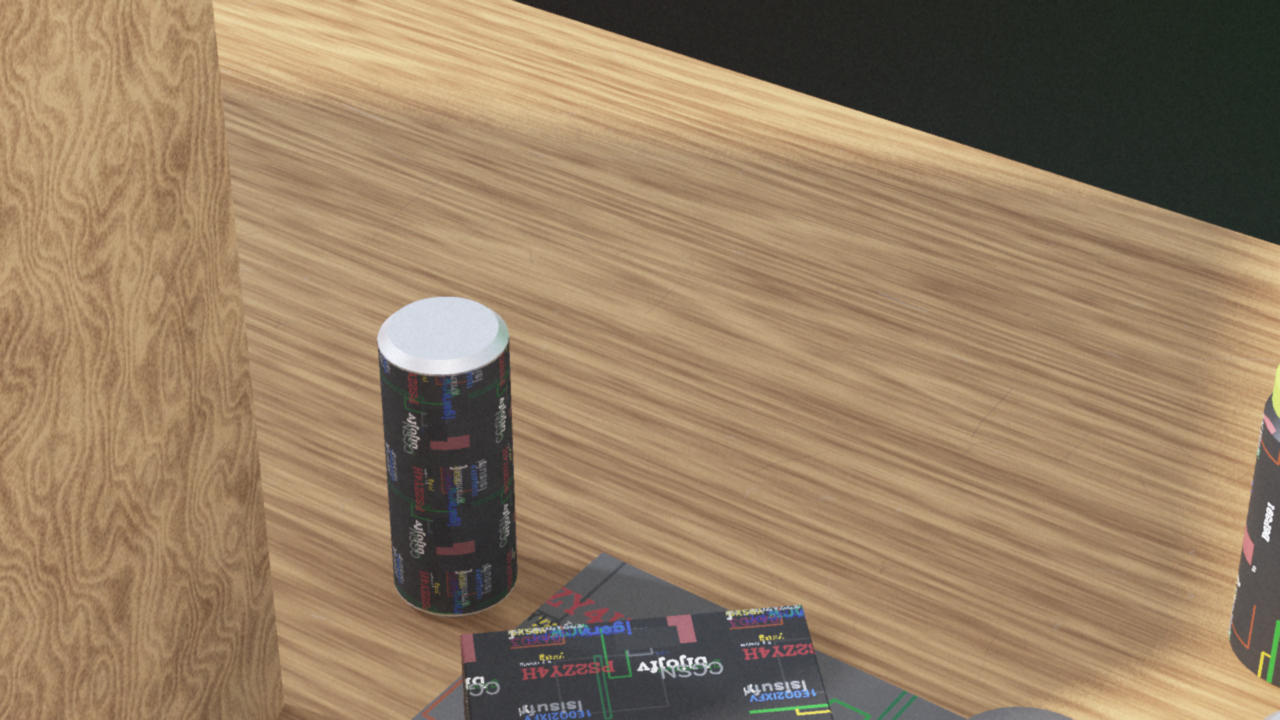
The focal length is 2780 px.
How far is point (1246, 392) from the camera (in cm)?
131.3
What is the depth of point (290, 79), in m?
1.557
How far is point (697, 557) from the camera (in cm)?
121.4
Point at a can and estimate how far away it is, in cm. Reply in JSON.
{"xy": [449, 455], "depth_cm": 112.6}
